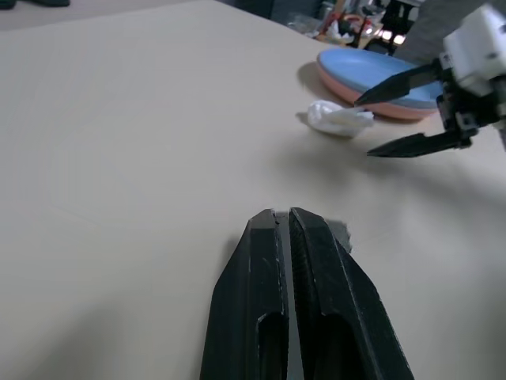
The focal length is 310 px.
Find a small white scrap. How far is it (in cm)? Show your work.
Location: (327, 116)
Edge pixels: (308, 113), (370, 125)
Span in pixels = √((370 - 308)² + (125 - 113)²) = 63 px
Real span ≈ 6.7 cm
Depth = focal length · real span / span in pixels = 310 · 6.7 / 63 = 33.0 cm
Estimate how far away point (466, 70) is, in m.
0.217
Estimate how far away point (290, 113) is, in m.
0.348
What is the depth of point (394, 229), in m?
0.241
